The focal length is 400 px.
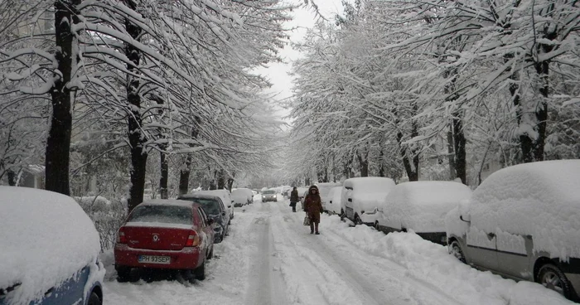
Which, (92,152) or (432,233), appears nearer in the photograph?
(432,233)

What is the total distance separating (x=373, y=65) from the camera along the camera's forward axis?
21.2 metres

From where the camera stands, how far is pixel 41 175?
24.5 metres

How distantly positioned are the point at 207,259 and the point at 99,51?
5.20 metres

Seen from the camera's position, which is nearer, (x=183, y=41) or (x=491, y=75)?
(x=183, y=41)

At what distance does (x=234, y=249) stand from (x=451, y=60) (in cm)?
808

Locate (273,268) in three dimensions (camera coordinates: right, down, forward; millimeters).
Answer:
(-370, 2520, 8805)

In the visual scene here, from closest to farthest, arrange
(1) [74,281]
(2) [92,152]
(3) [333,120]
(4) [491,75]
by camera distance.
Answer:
(1) [74,281] < (4) [491,75] < (2) [92,152] < (3) [333,120]

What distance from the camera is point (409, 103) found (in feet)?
60.4

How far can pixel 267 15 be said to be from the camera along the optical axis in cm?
1012

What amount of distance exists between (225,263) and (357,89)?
14.1 m

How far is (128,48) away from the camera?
1041 cm

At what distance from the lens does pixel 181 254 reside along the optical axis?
721cm

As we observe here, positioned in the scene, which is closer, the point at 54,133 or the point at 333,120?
the point at 54,133

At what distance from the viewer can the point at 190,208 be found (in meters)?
8.19

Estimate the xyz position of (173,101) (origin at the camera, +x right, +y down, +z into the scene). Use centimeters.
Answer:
(-292, -128, 1013)

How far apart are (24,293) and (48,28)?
807cm

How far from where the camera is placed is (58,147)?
7.03 m

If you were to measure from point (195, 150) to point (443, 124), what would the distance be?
7195 mm

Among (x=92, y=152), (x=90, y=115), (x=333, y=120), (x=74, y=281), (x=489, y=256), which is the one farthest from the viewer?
(x=333, y=120)

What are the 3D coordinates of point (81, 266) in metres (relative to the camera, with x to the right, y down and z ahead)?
(-2.12, 1.16, 4.12)

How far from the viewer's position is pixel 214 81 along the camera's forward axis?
8094 millimetres

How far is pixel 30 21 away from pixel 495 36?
32.8 feet
